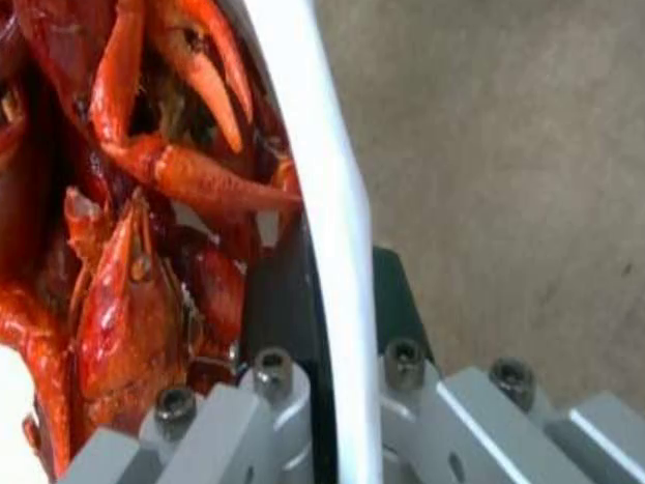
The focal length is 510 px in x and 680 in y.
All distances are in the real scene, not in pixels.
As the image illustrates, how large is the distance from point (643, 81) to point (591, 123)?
5.8 centimetres

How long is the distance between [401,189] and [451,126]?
0.294ft

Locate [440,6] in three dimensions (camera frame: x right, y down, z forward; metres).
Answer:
(0.153, -0.228, 0.658)

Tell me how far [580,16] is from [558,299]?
9.78 inches

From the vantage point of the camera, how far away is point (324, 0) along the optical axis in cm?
70.7

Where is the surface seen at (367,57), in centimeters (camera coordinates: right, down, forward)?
(6.2, -19.1, 69.9)

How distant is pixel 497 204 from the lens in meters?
0.649

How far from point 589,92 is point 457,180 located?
164 mm

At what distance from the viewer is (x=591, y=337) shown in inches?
24.65

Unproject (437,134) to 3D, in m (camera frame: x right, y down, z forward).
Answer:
(0.150, -0.106, 0.675)

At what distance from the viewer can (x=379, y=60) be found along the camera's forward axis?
694 mm

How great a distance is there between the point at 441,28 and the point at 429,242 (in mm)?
210

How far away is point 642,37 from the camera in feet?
1.886

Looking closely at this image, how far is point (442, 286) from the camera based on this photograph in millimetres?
693

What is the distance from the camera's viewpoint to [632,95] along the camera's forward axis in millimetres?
581

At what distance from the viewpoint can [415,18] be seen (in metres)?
0.671

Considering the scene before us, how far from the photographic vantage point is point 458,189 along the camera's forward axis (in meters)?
0.669

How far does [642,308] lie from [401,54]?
1.176 ft
